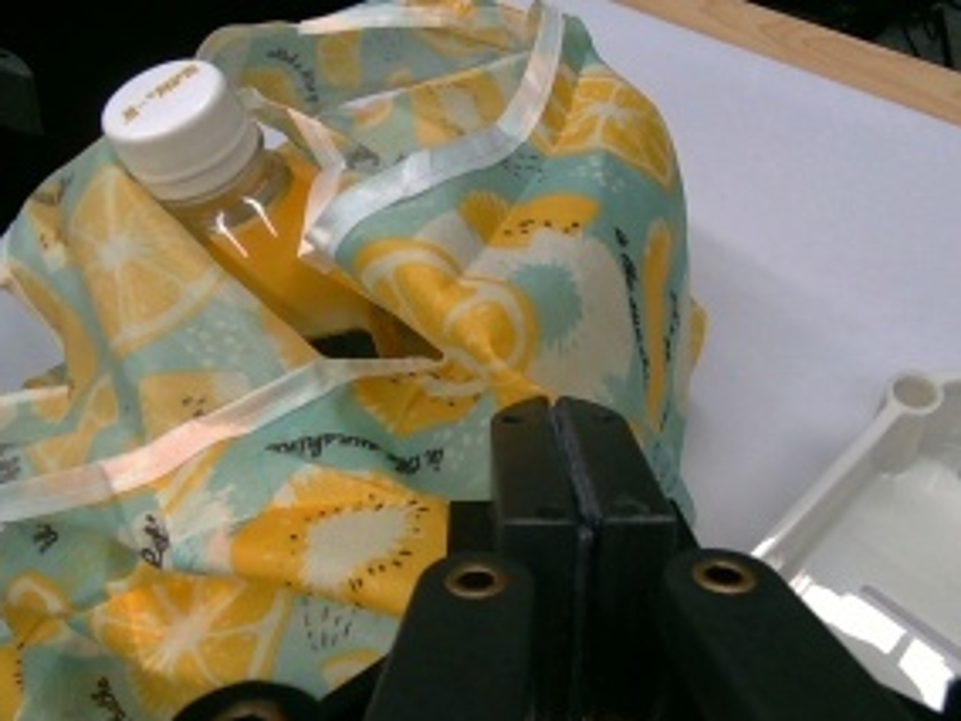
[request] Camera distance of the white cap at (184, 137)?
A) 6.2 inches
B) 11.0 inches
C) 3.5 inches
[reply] A
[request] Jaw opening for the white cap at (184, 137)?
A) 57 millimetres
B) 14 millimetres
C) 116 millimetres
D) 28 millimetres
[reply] D
